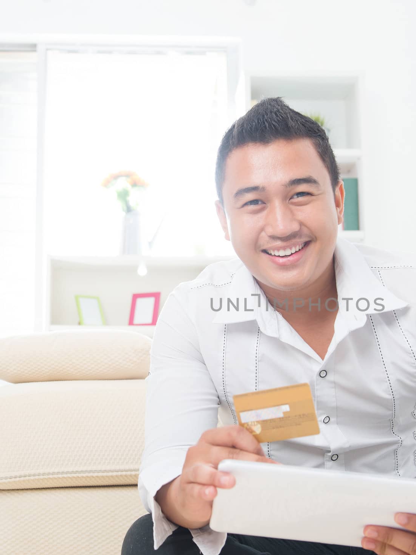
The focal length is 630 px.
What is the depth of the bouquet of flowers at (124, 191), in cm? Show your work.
Endpoints: (107, 175), (135, 209)
Actual size ≈ 22.1 cm
Size in pixels = sqrt((135 - 107)^2 + (209 - 175)^2) = 44 px
Depth = focal length * actual size / size in pixels = 630 * 22.1 / 44 = 316.4 cm
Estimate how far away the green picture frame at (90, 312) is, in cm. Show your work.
Endpoints: (90, 295), (90, 326)
Actual size ≈ 15.3 cm
Size in pixels = 326 - 295 = 31 px
Depth = focal length * actual size / size in pixels = 630 * 15.3 / 31 = 310.9 cm
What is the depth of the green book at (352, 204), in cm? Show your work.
Endpoints: (351, 177), (350, 231)
Actual size ≈ 27.2 cm
Size in pixels = sqrt((351 - 350)^2 + (231 - 177)^2) = 54 px
Depth = focal length * actual size / size in pixels = 630 * 27.2 / 54 = 317.3 cm
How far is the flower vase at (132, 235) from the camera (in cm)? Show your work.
Endpoints: (131, 211), (131, 255)
Actual size ≈ 22.4 cm
Size in pixels = 255 - 211 = 44 px
Depth = focal length * actual size / size in pixels = 630 * 22.4 / 44 = 320.7 cm
